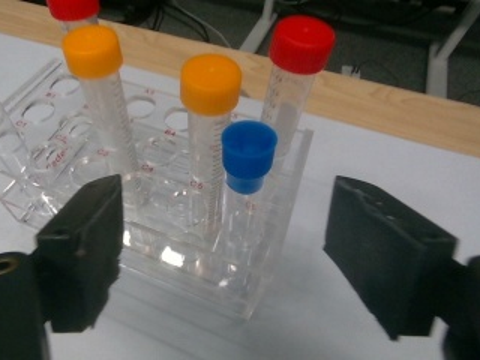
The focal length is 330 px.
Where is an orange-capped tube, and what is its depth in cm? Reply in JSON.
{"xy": [210, 74], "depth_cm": 10.7}
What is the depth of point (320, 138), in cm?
25.9
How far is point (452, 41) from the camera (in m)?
1.26
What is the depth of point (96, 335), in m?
0.17
